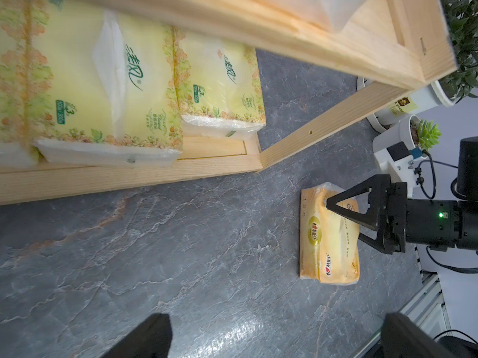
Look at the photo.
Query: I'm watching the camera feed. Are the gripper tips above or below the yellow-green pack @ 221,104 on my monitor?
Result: below
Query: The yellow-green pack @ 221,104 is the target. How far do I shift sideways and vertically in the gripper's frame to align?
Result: 5 cm to the left / 6 cm up
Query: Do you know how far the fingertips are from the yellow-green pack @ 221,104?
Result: 20 cm
